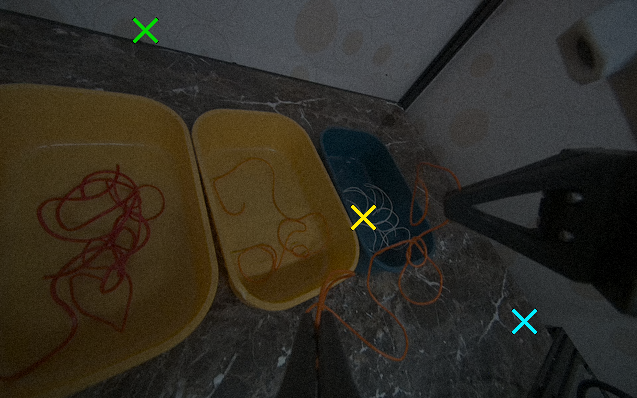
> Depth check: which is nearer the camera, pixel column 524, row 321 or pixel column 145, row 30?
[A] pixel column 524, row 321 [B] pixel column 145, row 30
B
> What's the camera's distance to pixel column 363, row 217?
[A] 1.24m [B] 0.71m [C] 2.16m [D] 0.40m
D
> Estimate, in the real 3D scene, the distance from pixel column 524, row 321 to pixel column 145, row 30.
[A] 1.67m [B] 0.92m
B
